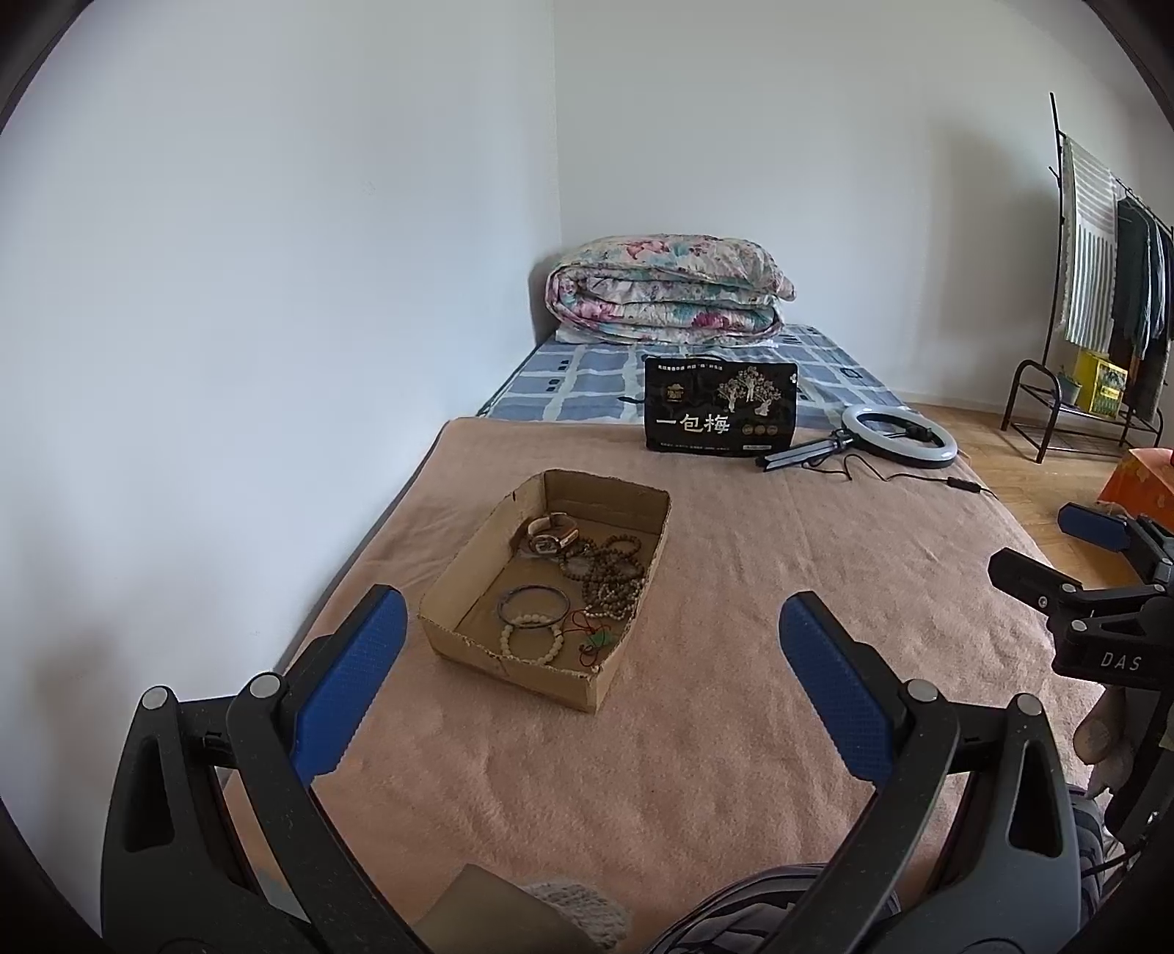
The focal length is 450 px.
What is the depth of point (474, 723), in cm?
32.1
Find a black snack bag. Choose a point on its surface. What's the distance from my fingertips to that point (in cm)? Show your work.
Where the fingertips would meet: pixel (587, 580), depth ≈ 13.1 cm
Black snack bag: pixel (703, 405), depth ≈ 66.4 cm
Forward = object depth - fingertip depth = 66.4 - 13.1 = 53.3 cm
Right of the fingertips ≈ 17.3 cm
Down from the fingertips ≈ -12.0 cm
Total distance = sqrt(forward^2 + right^2 + down^2) = sqrt(53.3^2 + 17.3^2 + (-12.0)^2) = 57.3 cm
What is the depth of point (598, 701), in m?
0.321
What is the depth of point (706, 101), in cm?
128.1
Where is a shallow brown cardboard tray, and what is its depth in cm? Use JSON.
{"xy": [458, 610], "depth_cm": 41.0}
